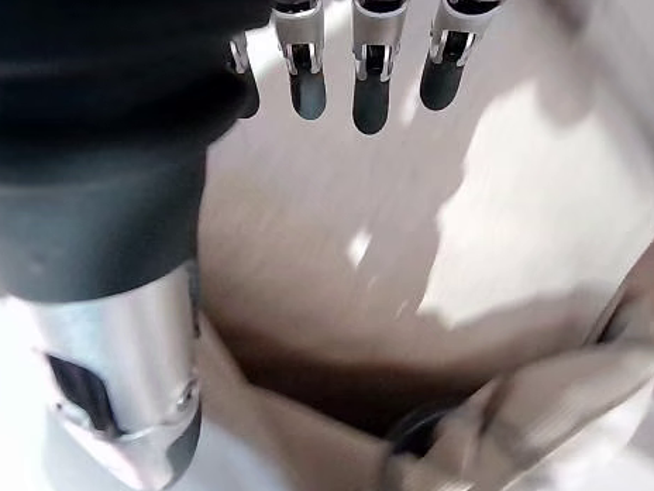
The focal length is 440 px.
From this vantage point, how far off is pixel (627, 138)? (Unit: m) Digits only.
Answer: 0.480
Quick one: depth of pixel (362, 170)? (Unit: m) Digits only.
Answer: 0.413
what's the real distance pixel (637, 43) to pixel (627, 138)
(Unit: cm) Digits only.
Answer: 21.8
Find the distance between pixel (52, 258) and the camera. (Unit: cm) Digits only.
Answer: 6.3
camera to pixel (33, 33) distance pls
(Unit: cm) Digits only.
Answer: 4.6
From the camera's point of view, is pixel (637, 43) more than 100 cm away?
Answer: Nope.
